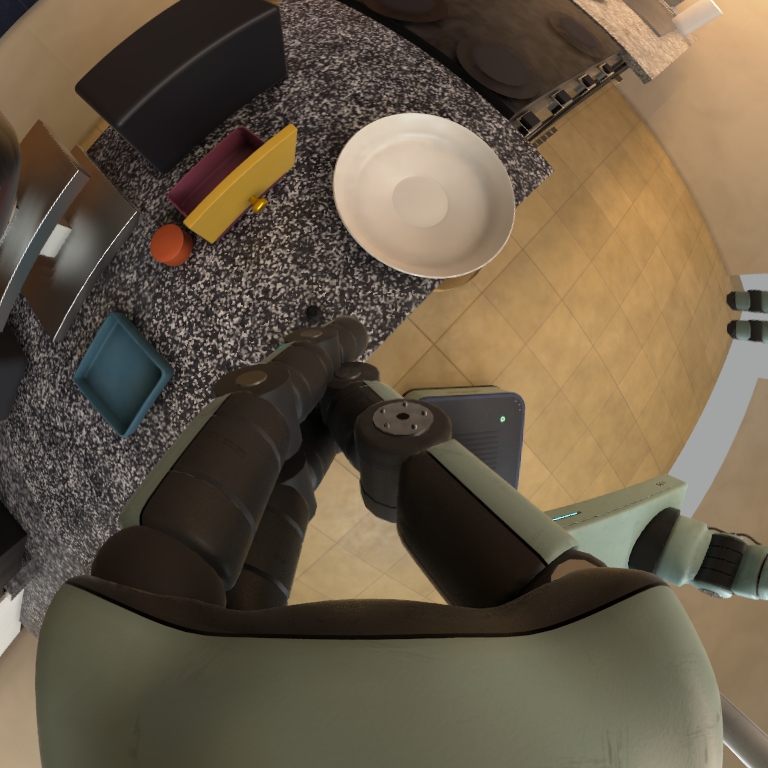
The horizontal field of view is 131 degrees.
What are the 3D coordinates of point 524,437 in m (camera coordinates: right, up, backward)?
(0.707, -0.269, -1.578)

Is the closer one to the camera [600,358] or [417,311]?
[417,311]

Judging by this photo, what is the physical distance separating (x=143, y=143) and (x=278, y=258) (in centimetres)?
26.9

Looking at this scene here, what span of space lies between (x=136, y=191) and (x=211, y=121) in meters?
0.165

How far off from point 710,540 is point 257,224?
39.86 inches

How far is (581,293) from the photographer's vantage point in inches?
59.91

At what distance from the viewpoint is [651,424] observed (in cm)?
175.1

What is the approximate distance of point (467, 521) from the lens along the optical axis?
0.061 metres

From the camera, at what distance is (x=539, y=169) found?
0.473 meters

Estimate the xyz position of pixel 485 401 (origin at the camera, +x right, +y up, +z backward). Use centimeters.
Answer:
(38.4, -6.6, -123.1)

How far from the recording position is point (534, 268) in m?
1.460

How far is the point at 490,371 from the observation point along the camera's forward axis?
1.496m

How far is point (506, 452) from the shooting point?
127.9cm

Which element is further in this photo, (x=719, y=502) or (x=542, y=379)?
(x=719, y=502)

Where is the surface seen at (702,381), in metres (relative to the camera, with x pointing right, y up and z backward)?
(2.536, 0.020, -1.825)

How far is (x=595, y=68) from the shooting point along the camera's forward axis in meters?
0.492

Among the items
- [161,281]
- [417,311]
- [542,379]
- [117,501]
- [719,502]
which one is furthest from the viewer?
[719,502]

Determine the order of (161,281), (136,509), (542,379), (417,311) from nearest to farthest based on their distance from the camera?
1. (136,509)
2. (161,281)
3. (417,311)
4. (542,379)

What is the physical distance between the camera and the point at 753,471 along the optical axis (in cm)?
169.6

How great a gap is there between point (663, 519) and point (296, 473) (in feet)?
2.509

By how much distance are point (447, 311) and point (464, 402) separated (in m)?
0.436

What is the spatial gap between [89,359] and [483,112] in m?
0.782

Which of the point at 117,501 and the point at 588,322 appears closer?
the point at 117,501
